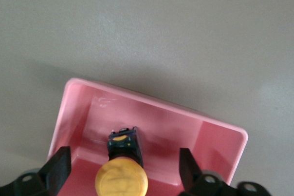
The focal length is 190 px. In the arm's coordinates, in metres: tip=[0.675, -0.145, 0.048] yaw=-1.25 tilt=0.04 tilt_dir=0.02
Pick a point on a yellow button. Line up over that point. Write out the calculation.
Yellow button: pixel (121, 180)
Going straight down, the gripper lands at: (127, 152)
Gap right in the picture ≈ -0.003 m
Gap up in the picture ≈ -0.006 m
Picture right, in the arm's axes = (cos(yaw), sin(yaw)) = (cos(-1.25), sin(-1.25)) = (0.315, -0.949)
Picture up, in the arm's axes = (-sin(yaw), cos(yaw)) = (0.949, 0.315)
Move = gap right × picture right + gap up × picture up = -0.003 × (0.315, -0.949) + (-0.006) × (0.949, 0.315) = (-0.007, 0.001) m
New position = tip + move = (0.675, -0.145) + (-0.007, 0.001) = (0.668, -0.144) m
Length of the move = √((-0.007)² + 0.001²) = 0.007 m
Lined up already (within 0.02 m)? 0.007 < 0.02, so yes
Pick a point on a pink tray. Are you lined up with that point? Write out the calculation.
Pink tray: pixel (153, 102)
Going straight down, the gripper lands at: (127, 152)
Gap right in the picture ≈ 0.022 m
Gap up in the picture ≈ 0.047 m
Picture right, in the arm's axes = (cos(yaw), sin(yaw)) = (cos(-1.25), sin(-1.25)) = (0.315, -0.949)
Picture up, in the arm's axes = (-sin(yaw), cos(yaw)) = (0.949, 0.315)
Move = gap right × picture right + gap up × picture up = 0.022 × (0.315, -0.949) + 0.047 × (0.949, 0.315) = (0.052, -0.006) m
New position = tip + move = (0.675, -0.145) + (0.052, -0.006) = (0.727, -0.151) m
Length of the move = √(0.052² + (-0.006)²) = 0.052 m
Lined up (within 0.02 m)? 0.052 ≥ 0.02, so no
